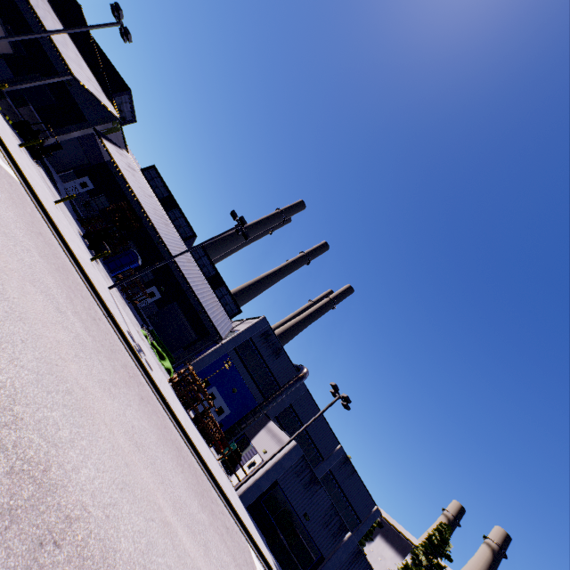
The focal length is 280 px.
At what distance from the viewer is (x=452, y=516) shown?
51.5m

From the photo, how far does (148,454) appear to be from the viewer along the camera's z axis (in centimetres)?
788

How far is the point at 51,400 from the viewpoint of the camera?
4.86 m

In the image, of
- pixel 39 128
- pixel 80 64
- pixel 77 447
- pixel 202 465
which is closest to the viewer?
pixel 77 447

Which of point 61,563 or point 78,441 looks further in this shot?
point 78,441

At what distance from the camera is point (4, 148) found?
1320 centimetres

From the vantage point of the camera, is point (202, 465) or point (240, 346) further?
point (240, 346)

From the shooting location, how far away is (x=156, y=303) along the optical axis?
3272cm

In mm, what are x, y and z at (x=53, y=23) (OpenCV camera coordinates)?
(-19969, -22586, 24625)

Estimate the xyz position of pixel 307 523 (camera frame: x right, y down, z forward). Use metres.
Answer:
(1.61, 16.86, 20.17)

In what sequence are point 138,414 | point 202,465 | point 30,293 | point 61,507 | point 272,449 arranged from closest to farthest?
point 61,507, point 30,293, point 138,414, point 202,465, point 272,449

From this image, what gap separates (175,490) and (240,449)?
18.3 meters

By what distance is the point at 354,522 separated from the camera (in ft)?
98.3

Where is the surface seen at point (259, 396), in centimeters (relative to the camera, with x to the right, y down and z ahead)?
(-251, 1104, 2816)

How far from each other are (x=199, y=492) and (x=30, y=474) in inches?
361

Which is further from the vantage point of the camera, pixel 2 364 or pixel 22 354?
pixel 22 354

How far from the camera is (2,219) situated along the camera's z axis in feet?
25.6

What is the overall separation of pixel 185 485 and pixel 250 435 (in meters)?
17.5

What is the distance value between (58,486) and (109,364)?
20.4ft

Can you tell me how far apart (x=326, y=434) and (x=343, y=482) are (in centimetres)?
532

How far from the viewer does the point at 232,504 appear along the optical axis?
47.4ft

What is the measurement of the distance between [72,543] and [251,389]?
1006 inches

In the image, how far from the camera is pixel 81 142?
28.6 m
